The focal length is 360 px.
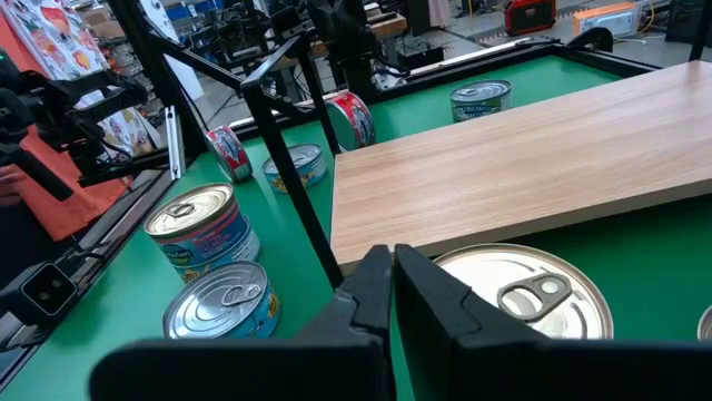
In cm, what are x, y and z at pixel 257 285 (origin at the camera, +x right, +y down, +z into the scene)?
(-7.6, 6.8, 28.4)

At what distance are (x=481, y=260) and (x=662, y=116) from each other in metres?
0.291

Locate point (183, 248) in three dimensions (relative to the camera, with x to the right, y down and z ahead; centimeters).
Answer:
(-15.1, 4.3, 31.7)

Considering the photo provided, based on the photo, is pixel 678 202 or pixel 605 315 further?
pixel 678 202

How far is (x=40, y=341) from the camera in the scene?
372 millimetres

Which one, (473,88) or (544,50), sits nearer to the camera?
(473,88)

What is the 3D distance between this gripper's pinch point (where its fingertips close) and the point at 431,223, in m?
0.190

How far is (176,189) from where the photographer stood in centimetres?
66.3

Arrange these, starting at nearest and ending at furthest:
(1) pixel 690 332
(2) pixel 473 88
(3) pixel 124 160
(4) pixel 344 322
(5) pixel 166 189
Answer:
(4) pixel 344 322 < (1) pixel 690 332 < (2) pixel 473 88 < (5) pixel 166 189 < (3) pixel 124 160

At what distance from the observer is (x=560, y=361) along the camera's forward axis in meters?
0.034

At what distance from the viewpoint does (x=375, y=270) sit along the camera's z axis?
0.274 ft

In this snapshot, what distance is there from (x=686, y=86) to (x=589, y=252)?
26.1 cm

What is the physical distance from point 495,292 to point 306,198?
125mm

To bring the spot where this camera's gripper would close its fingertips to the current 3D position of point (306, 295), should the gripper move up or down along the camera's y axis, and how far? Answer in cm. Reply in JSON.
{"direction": "down", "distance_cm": 6.6}

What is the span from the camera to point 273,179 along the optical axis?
0.524 m

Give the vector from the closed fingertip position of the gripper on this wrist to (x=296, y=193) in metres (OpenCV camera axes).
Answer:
(-0.048, -0.023, 0.122)

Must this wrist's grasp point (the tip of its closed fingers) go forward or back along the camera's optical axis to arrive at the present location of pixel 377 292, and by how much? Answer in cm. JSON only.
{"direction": "back", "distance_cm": 3.6}

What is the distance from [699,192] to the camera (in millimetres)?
253

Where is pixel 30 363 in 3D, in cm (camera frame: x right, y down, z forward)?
(-31.2, 15.8, 34.6)

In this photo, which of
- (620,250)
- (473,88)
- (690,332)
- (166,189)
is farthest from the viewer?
(166,189)

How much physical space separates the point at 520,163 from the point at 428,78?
0.465 metres

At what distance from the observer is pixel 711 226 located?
0.831ft

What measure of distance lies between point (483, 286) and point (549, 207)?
0.428ft

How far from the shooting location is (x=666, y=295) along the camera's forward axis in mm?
216

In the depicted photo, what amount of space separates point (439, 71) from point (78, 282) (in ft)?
2.370

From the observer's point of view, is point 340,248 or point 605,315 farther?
point 340,248

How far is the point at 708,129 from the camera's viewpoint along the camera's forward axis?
11.85 inches
